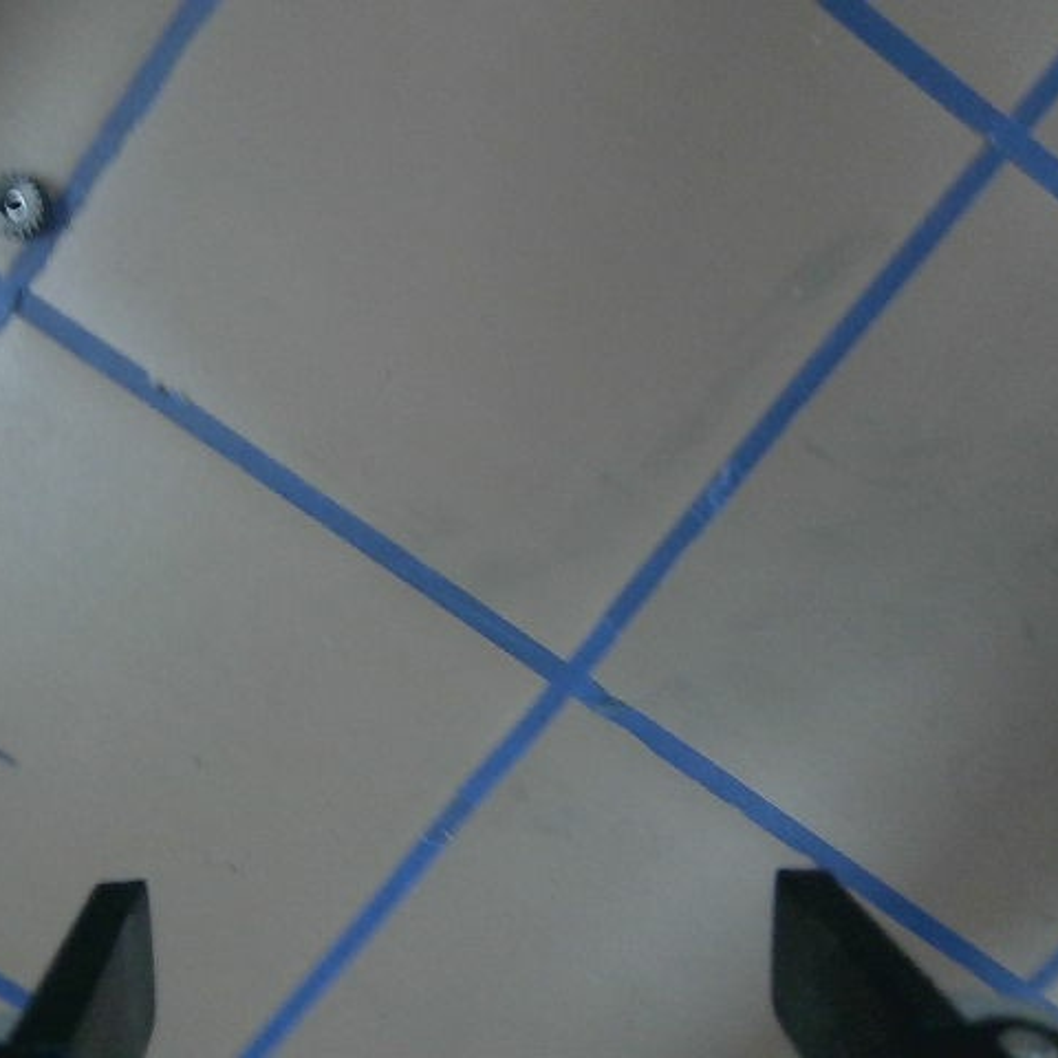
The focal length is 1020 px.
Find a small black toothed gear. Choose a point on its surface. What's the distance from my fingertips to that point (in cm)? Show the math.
Where the fingertips would meet: at (456, 905), depth ~ 16.0 cm
Small black toothed gear: at (18, 203), depth ~ 34.7 cm
Ahead = object depth - fingertip depth = 34.7 - 16.0 = 18.7 cm
Right of the fingertips ~ -13.7 cm
Down from the fingertips ~ -16.9 cm
Distance = sqrt(ahead**2 + right**2 + down**2) = sqrt(18.7**2 + (-13.7)**2 + (-16.9)**2) = 28.7 cm
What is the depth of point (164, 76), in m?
0.338
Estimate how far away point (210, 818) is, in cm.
39.8
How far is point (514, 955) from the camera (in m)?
0.410
